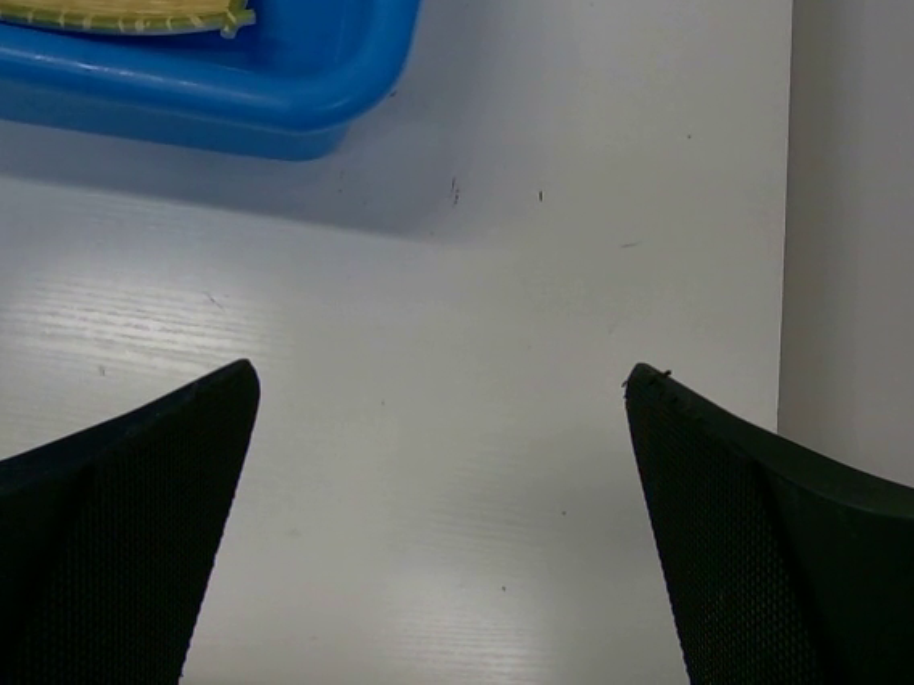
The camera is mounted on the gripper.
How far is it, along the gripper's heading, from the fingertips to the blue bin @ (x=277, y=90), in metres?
Approx. 0.136 m.
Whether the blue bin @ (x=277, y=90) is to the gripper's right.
Nope.
